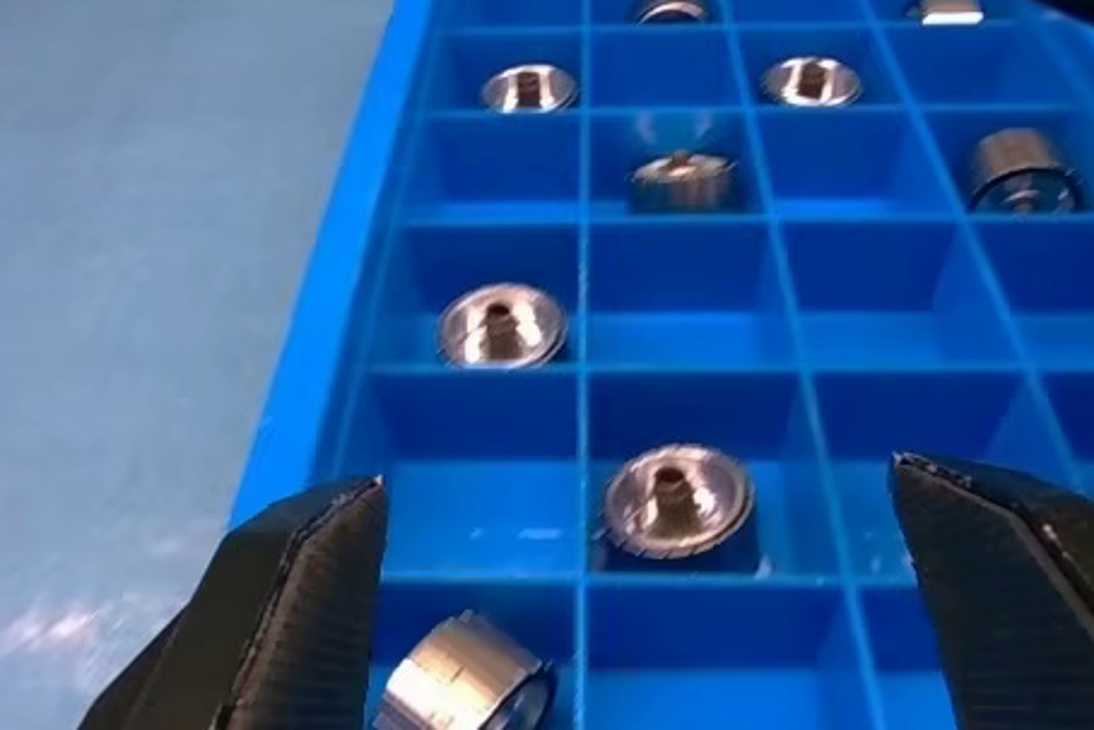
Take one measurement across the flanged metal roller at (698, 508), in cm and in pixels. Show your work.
Actual size ≈ 3.2 cm
Edges: (603, 508), (753, 508)
Size in pixels = 753 − 603 = 150 px
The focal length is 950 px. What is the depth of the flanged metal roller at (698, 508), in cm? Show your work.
Distance = focal length × actual size / size in pixels = 950 × 3.2 / 150 = 20.3 cm
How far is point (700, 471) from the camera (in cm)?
20.9
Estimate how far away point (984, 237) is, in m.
0.254
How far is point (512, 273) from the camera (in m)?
0.266
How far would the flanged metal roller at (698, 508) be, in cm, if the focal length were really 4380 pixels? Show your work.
Distance = focal length × actual size / size in pixels = 4380 × 3.2 / 150 = 93.4 cm
